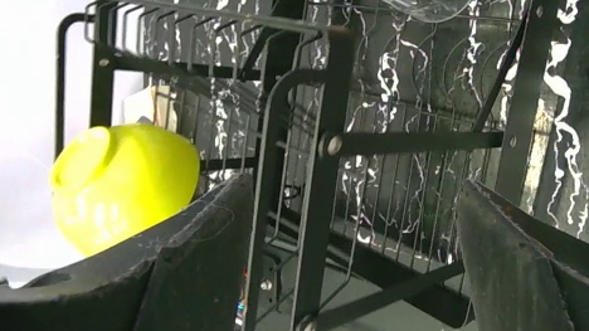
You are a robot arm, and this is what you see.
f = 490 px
left or right of the jaws: the yellow bowl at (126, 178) Left.
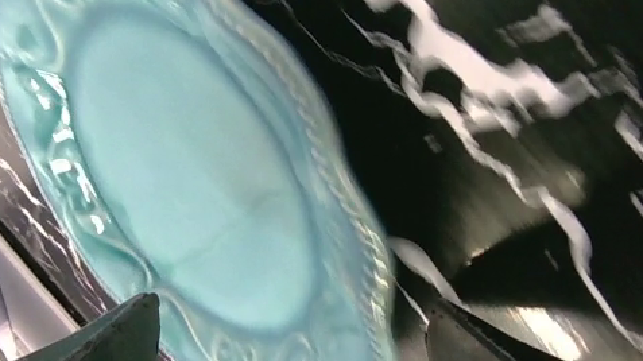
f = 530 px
left or right of the jaws: the teal plate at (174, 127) Left.
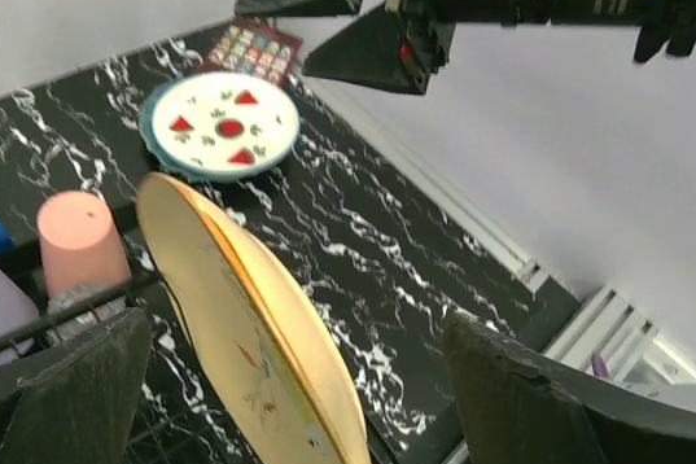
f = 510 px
left or right of the jaws: the salmon-pink cup at (82, 248) Left.
